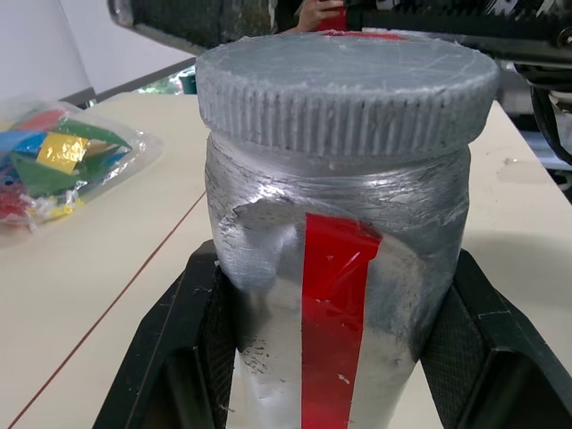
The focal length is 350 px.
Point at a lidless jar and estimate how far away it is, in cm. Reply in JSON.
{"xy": [338, 158], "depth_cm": 5.1}
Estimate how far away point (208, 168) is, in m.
0.065
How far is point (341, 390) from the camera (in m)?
0.073
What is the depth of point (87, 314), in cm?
25.3
